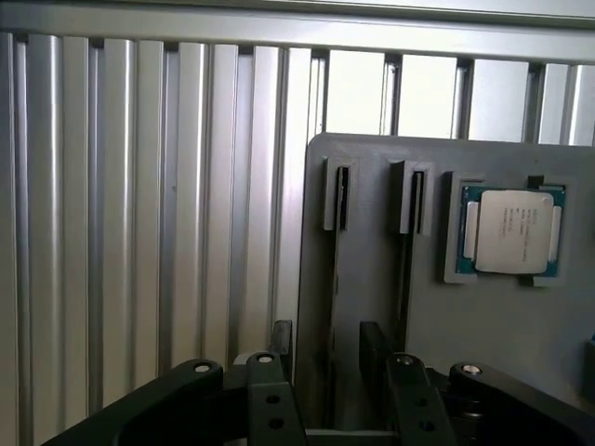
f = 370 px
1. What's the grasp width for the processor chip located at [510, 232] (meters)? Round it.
0.04 meters
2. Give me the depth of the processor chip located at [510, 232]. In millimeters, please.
183 millimeters
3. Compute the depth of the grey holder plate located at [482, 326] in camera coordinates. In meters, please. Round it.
0.20 meters
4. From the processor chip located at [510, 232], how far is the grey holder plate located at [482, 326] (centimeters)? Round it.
6 centimeters
